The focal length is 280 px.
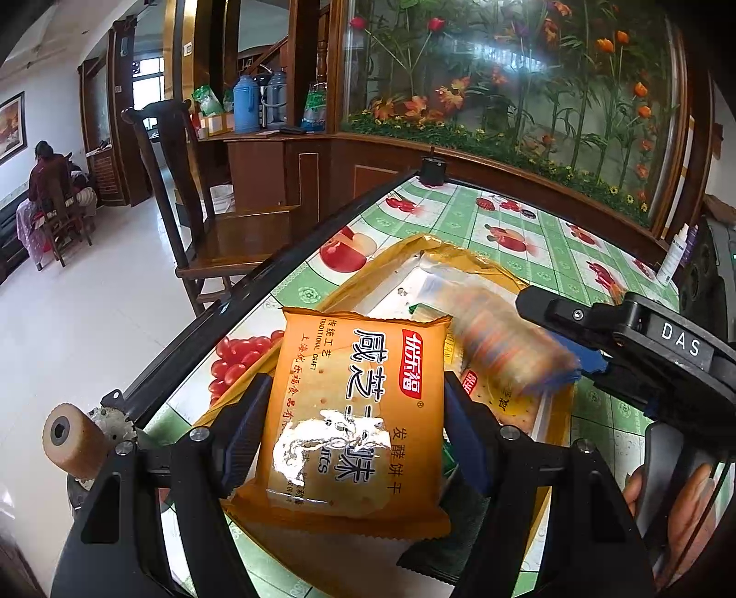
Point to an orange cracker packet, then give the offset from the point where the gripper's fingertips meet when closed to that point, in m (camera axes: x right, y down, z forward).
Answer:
(349, 413), offset (-0.001, 0.006, -0.032)

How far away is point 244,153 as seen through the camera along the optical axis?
4.352 ft

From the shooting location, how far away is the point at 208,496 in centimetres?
5.1

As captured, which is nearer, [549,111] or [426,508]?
[426,508]

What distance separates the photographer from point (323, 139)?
1265 mm

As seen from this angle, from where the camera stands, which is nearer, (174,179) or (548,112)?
(174,179)

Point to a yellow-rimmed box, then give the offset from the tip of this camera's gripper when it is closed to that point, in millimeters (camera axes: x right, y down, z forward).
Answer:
(368, 271), offset (12, -60, 102)

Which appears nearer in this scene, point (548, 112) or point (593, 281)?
point (593, 281)

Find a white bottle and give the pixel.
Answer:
(671, 257)

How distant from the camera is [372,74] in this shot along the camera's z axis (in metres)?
1.052

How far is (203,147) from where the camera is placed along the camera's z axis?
151.4cm

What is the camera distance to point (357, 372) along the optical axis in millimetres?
108

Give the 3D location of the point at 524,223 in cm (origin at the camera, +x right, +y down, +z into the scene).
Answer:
(34.2, -15.7, 47.8)

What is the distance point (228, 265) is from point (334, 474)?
2.615ft

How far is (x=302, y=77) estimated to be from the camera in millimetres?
1139

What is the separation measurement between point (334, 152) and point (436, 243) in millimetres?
1263

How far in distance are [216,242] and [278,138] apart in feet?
2.263

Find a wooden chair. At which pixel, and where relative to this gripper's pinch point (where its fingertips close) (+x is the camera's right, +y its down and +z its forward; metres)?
(221, 230), offset (-0.495, -0.302, 0.824)

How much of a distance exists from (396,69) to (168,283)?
1716 mm

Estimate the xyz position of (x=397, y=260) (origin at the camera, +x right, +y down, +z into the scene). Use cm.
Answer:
(4.2, -3.9, 26.5)

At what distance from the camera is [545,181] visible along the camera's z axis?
97.2cm
